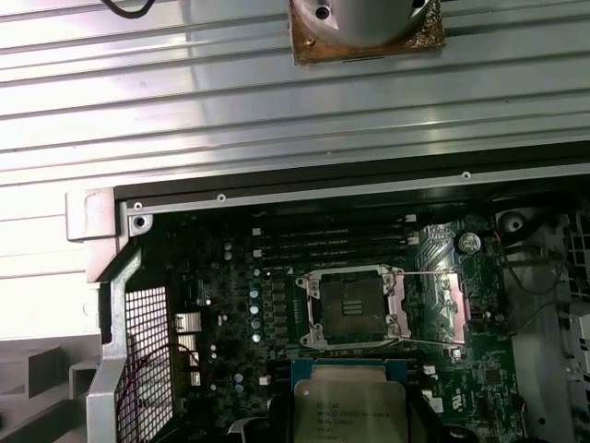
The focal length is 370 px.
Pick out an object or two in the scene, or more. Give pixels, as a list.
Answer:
- cpu [351, 410]

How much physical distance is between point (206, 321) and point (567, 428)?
0.346 m

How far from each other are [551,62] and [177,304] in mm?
442

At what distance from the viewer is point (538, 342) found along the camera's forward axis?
13.31 inches

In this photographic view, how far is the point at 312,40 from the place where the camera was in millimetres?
374

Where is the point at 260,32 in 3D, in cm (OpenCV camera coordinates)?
(-3.5, -20.7, 38.7)

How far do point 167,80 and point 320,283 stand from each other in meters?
0.268

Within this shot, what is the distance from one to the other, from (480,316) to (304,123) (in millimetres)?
248

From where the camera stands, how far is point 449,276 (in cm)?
33.0

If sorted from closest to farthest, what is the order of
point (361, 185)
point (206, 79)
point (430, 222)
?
point (361, 185) < point (430, 222) < point (206, 79)

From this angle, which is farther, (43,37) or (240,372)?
(43,37)

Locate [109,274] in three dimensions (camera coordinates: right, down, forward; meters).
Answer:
(-0.110, 0.028, 0.216)

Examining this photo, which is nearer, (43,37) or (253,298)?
(253,298)

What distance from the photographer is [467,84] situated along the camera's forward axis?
373 millimetres

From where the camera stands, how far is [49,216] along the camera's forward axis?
0.386 m

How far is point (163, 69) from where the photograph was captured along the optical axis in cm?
39.0

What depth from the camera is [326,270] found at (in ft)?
1.120

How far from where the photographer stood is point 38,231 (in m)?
0.386
